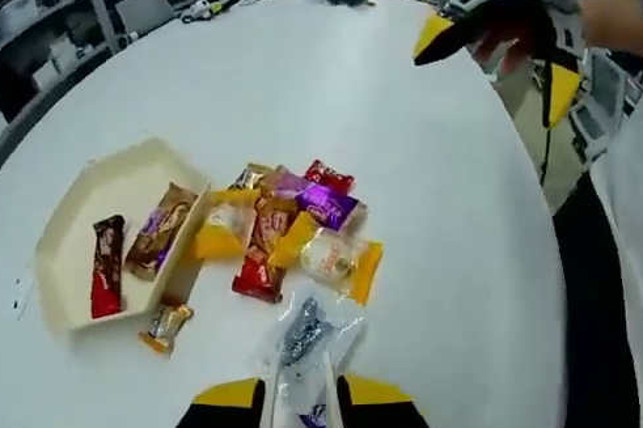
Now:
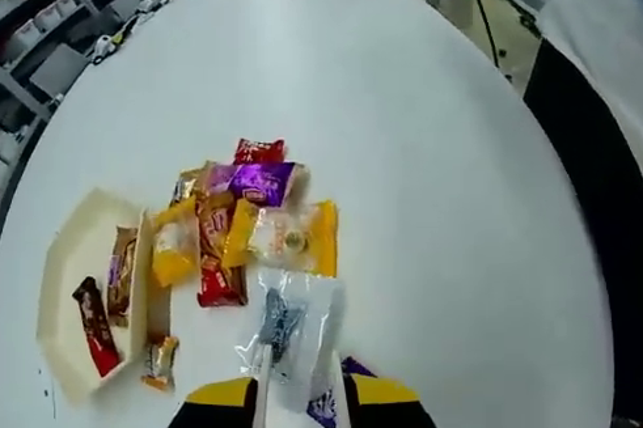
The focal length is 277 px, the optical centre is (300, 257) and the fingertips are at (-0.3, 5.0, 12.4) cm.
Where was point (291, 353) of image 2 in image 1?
[312, 358]
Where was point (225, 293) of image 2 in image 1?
[262, 287]
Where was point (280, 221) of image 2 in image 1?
[336, 245]
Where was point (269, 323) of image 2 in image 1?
[296, 328]
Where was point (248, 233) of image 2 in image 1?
[303, 243]
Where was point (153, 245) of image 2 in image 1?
[206, 216]
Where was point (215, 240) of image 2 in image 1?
[269, 237]
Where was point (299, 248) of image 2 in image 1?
[344, 272]
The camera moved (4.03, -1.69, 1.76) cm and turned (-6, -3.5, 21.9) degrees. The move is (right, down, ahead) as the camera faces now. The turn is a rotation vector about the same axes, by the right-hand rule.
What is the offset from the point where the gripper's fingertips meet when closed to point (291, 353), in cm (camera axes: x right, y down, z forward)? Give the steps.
In image 1: (312, 358)
Lens distortion: small
With the camera's turn undone = (312, 358) rotated by (6, 3.5, -21.9) degrees = (359, 313)
Parallax in x = 359 - 291 = 68 px
Pixels from centre = 359 - 300 = 59 px
Depth = (focal length × move right - pixels from centre × move ahead) / parallax = (277 × 4.03 - 59 × 1.76) / 68 = (1116.31 - 103.84) / 68 = 1012.47 / 68 = 14.9 cm
Right of the camera ≈ -0.5 cm
Down from the camera ≈ 5.5 cm
From the fingertips = (right, down, depth) - fingertips = (-0.5, 5.5, 14.9) - (-0.3, 5.0, 12.4) = (-0.2, 0.5, 2.5) cm
Would the fingertips close on that exact spot? no
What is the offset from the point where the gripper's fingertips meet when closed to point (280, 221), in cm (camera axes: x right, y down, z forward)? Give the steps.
In image 1: (336, 245)
Lens distortion: small
With the camera's turn undone = (336, 245) rotated by (6, 3.5, -21.9) degrees = (341, 200)
Parallax in x = 341 - 280 = 61 px
Pixels from centre = 341 - 300 = 41 px
Depth = (focal length × move right - pixels from centre × move ahead) / parallax = (277 × 4.03 - 41 × 1.76) / 61 = (1116.31 - 72.16) / 61 = 1044.15 / 61 = 17.1 cm
Right of the camera = (x - centre x) × depth / focal length = (280 - 300) × 17.1 / 277 = -1.2 cm
Down from the camera = (y - centre y) × depth / focal length = (221 - 257) × 17.1 / 277 = -2.2 cm
From the fingertips = (right, down, depth) - fingertips = (-1.2, -2.2, 17.1) - (-0.3, 5.0, 12.4) = (-0.9, -7.2, 4.7) cm
Would the fingertips close on that exact spot? no
